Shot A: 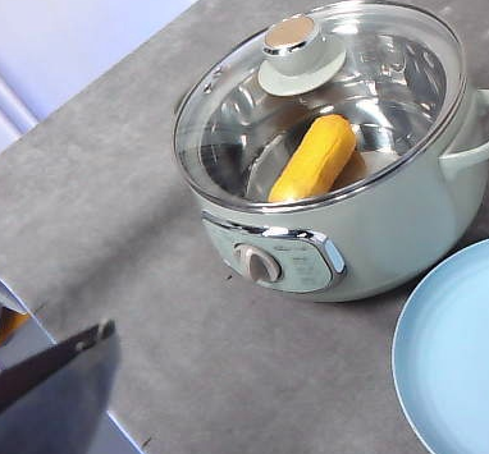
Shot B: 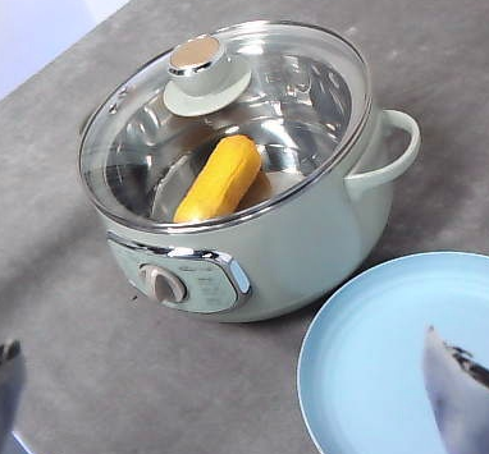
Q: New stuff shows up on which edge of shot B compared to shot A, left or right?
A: Right.
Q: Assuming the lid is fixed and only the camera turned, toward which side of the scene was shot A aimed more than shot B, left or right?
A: Left.
